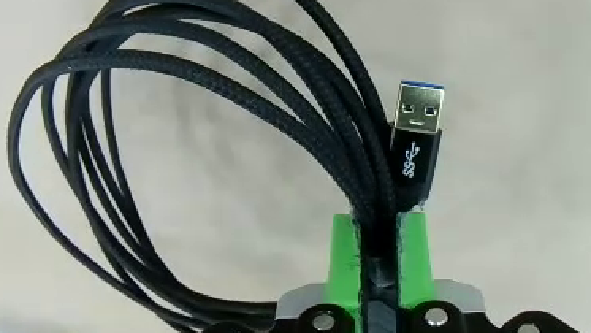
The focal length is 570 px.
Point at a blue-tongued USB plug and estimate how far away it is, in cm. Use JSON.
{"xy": [417, 133], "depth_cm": 15.3}
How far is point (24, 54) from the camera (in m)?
0.26
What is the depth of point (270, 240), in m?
0.28
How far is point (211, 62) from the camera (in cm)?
24.6
